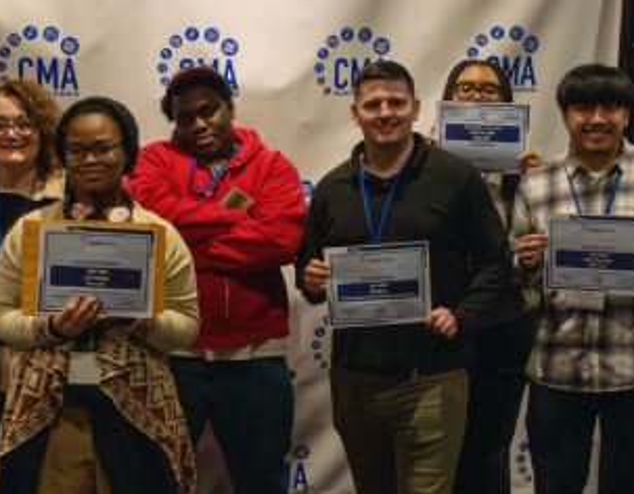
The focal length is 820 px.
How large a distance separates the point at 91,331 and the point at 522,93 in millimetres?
2251

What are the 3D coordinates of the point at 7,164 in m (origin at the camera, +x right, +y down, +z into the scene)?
(-0.95, -0.25, 2.47)

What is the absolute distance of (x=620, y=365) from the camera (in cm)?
238

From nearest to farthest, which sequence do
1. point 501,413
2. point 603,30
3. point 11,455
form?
point 11,455 < point 501,413 < point 603,30

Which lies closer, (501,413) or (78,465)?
(78,465)

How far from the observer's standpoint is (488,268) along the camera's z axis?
2.41 metres

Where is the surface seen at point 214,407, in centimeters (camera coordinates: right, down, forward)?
(-33, 52, 259)

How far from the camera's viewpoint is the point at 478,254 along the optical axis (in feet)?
7.97

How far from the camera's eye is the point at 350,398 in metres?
2.40

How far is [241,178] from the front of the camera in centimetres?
257

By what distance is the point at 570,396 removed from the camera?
2.43 m

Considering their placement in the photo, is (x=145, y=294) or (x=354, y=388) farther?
(x=354, y=388)

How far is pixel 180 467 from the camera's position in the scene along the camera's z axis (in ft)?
7.13

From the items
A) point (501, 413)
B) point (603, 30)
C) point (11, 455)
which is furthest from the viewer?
point (603, 30)

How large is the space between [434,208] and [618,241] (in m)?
0.51

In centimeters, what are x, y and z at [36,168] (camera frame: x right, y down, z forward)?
(-88, -25, 253)

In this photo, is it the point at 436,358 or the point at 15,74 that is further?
the point at 15,74

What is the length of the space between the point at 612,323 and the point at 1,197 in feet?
6.07

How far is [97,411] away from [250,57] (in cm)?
181

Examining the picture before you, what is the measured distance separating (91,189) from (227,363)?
781 millimetres

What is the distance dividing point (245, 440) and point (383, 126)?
1063mm

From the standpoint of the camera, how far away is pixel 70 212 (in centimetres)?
205

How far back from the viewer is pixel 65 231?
1939mm
